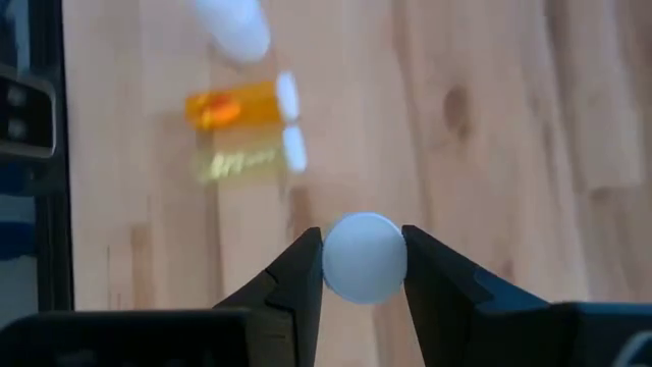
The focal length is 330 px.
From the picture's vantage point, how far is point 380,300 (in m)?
0.094

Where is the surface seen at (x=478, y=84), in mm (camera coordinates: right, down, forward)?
(93, -64, 210)

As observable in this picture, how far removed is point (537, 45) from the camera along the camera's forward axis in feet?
0.693

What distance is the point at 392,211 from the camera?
0.204 m

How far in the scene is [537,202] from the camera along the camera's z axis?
0.204 meters

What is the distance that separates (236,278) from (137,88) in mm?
139

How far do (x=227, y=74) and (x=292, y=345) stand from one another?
0.626 feet

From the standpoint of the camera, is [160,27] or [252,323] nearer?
[252,323]

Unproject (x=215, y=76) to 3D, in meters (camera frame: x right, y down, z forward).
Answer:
(-0.075, -0.069, 0.212)

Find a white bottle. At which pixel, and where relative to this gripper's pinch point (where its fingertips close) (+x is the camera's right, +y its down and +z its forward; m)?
(364, 258), offset (-0.001, 0.003, -0.014)

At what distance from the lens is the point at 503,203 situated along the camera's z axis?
204 mm

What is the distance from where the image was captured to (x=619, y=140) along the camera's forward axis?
20.6 centimetres

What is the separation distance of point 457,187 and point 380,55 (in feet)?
0.318

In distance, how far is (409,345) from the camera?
0.198m

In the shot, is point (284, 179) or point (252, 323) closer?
point (252, 323)

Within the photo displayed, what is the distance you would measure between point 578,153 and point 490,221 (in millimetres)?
71

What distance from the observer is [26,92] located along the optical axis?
184 millimetres
